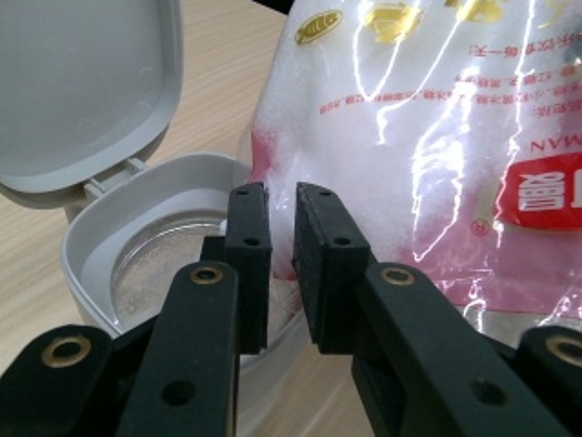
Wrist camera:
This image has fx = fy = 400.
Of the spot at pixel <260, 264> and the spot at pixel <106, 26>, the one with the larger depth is the spot at pixel <106, 26>.
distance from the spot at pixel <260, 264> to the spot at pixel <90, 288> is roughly 6.6 centimeters
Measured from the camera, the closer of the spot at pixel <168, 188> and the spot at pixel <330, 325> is the spot at pixel <330, 325>.
